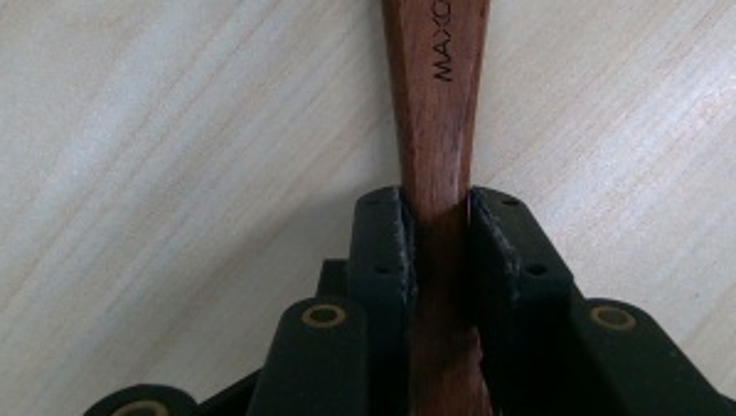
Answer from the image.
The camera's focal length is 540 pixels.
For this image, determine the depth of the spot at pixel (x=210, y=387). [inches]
4.4 in
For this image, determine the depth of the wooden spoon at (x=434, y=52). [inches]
3.5 in
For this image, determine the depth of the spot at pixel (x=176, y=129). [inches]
4.3 in
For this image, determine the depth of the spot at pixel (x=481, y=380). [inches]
3.6 in
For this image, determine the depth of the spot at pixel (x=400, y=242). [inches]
3.1 in
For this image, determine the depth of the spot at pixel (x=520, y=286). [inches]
2.8 in
